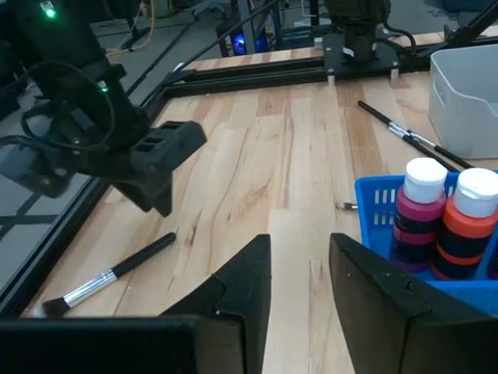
Q1. How far is the dark-handled brush seen at (56, 306) from where the fingertips are?
A. 51.6 cm
B. 29.4 cm
C. 16.8 cm
A1. B. 29.4 cm

Q2. How far is the silver ferrule seen at (107, 276) from where the fingertips are?
A. 9.2 cm
B. 5.2 cm
C. 16.2 cm
D. 28.6 cm
A2. D. 28.6 cm

